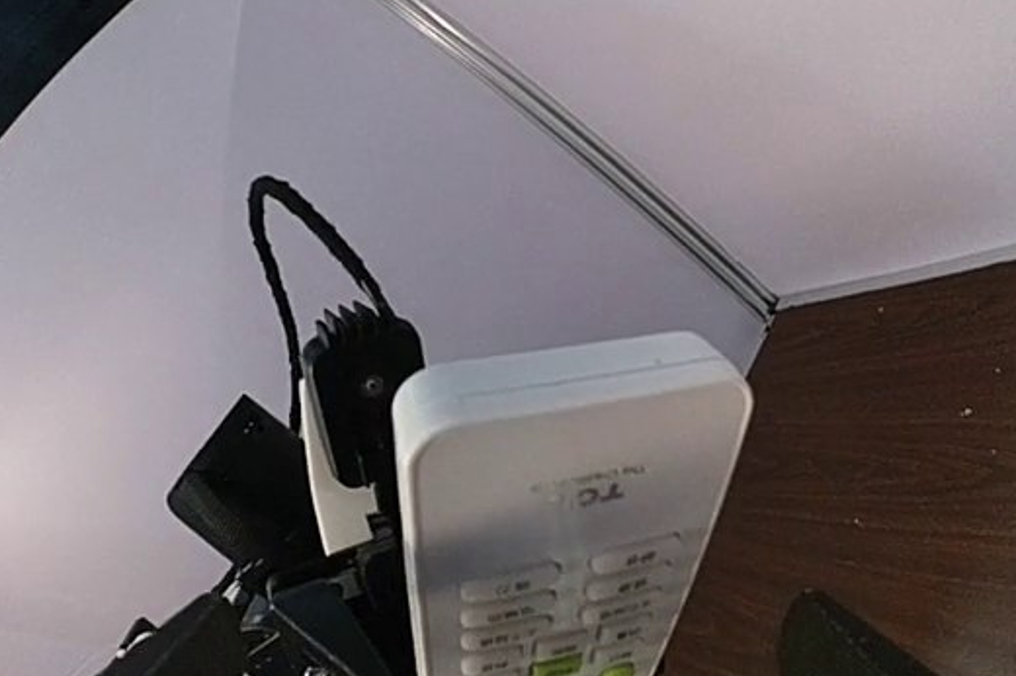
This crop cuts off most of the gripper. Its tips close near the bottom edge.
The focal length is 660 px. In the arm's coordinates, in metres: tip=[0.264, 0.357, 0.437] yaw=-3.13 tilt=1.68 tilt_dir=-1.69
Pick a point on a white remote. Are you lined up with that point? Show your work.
White remote: pixel (563, 473)
Going straight down, the gripper lands: below the picture
Gap right in the picture ≈ 0.025 m
Gap up in the picture ≈ 0.007 m
Picture right, in the arm's axes = (cos(yaw), sin(yaw)) = (cos(-3.13), sin(-3.13)) = (-1.000, -0.012)
Picture up, in the arm's axes = (-sin(yaw), cos(yaw)) = (0.012, -1.000)
Move = gap right * picture right + gap up * picture up = 0.025 * (-1.000, -0.012) + 0.007 * (0.012, -1.000) = (-0.025, -0.007) m
Goal = tip + move = (0.264, 0.357) + (-0.025, -0.007) = (0.239, 0.350) m
Length of the move = sqrt((-0.025)^2 + (-0.007)^2) = 0.026 m
Lined up (within 0.02 m)? 0.026 >= 0.02, so no
